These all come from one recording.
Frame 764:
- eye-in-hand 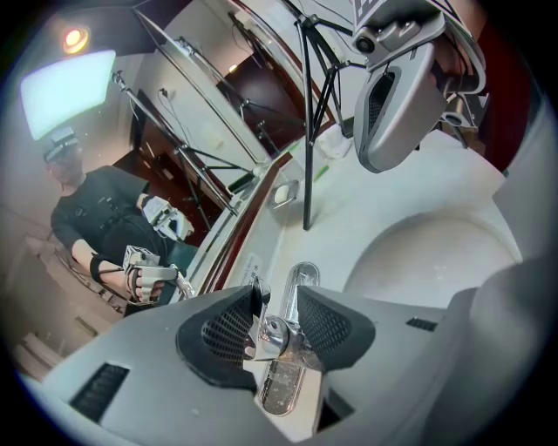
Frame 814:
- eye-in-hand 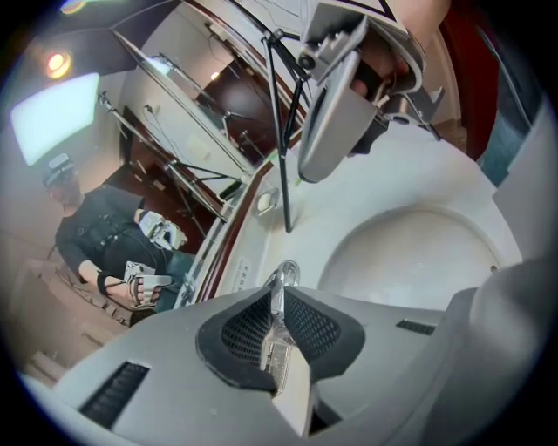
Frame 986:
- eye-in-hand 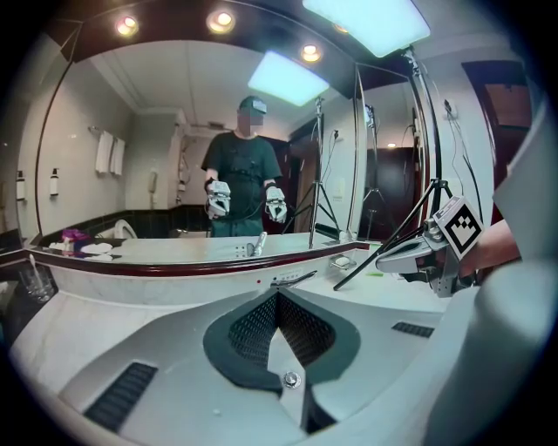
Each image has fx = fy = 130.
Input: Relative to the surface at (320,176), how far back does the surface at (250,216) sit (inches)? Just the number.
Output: 7.1
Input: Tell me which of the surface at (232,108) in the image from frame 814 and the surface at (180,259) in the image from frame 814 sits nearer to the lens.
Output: surface at (232,108) in the image from frame 814
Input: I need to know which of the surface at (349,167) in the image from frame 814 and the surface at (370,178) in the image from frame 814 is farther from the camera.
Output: surface at (349,167) in the image from frame 814
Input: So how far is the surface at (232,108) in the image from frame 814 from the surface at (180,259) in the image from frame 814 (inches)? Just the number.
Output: 35.0
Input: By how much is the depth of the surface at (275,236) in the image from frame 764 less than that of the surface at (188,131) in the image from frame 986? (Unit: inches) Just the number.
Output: 41.7
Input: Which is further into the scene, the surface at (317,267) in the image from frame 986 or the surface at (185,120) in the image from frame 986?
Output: surface at (185,120) in the image from frame 986
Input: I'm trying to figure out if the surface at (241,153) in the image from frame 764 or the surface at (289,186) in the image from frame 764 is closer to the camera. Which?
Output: surface at (289,186) in the image from frame 764
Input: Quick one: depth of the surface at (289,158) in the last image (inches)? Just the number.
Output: 71.1
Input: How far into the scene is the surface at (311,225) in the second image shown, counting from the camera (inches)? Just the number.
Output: 13.1
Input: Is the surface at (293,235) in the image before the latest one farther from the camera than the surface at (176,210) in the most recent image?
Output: No.
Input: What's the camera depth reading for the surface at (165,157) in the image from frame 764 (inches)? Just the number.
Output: 45.9
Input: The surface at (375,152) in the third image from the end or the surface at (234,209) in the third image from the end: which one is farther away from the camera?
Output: surface at (234,209) in the third image from the end
